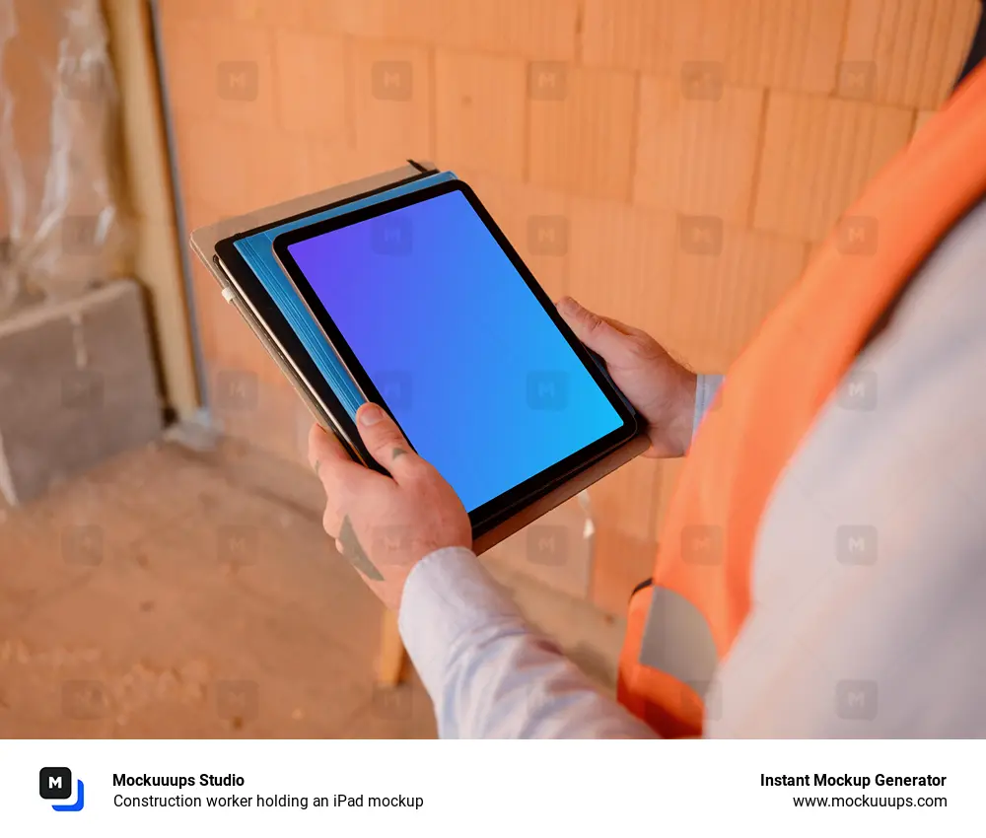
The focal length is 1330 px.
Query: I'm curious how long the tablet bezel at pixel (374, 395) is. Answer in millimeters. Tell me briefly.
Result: The length of the tablet bezel at pixel (374, 395) is about 260 mm.
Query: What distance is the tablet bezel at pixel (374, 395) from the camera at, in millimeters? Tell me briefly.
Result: In this image, the depth of the tablet bezel at pixel (374, 395) is roughly 900 mm.
